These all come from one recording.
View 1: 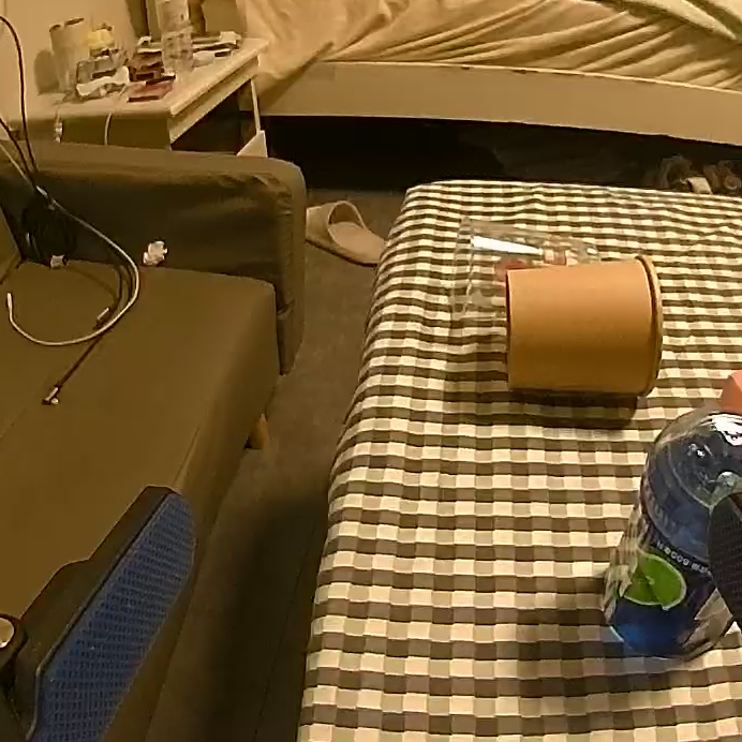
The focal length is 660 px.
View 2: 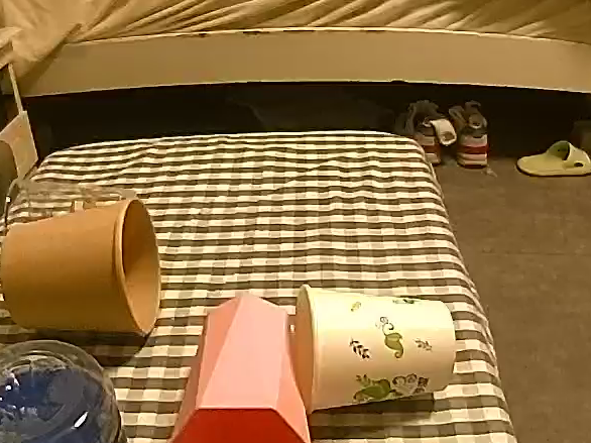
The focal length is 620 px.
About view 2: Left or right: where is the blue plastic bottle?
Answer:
left
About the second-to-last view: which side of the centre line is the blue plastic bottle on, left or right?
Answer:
right
